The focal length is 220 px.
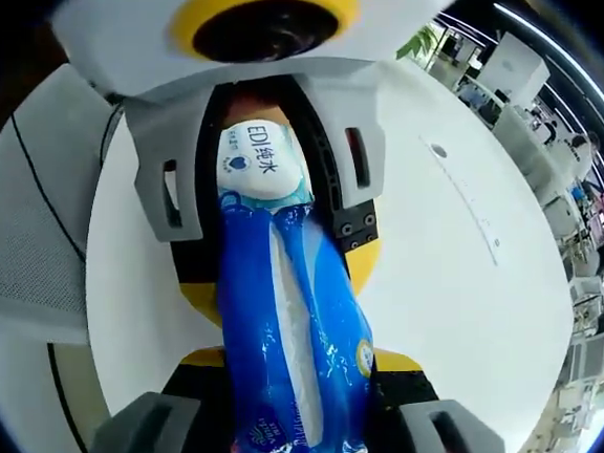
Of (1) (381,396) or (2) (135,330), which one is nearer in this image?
(1) (381,396)

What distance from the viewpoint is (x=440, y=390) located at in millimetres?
160

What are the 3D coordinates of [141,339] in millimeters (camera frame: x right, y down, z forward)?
(-152, 101, 146)

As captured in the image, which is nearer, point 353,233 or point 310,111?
point 310,111

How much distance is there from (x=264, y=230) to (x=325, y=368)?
2.47 inches

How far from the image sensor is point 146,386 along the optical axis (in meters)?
0.124

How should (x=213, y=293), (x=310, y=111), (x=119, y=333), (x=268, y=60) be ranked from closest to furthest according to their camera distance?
(x=268, y=60), (x=310, y=111), (x=213, y=293), (x=119, y=333)

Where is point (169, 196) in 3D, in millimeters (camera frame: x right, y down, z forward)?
(-54, -13, 78)

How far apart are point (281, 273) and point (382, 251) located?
174 millimetres

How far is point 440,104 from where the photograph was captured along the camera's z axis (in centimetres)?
55.1

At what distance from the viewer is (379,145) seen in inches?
3.38

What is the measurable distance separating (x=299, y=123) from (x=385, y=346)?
0.667 ft

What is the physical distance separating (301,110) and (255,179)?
95 mm

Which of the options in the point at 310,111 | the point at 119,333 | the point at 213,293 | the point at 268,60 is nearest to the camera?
the point at 268,60

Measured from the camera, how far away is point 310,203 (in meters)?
0.112

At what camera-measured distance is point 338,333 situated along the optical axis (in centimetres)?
7.7

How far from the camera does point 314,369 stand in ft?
0.222

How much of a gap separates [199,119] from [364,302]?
0.201m

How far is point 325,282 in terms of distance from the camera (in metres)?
0.090

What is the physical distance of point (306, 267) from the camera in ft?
0.298

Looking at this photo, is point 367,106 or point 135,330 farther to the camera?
point 135,330

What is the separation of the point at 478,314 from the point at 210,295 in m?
0.321

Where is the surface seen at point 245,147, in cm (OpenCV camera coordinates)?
(-5.0, -7.2, 18.5)
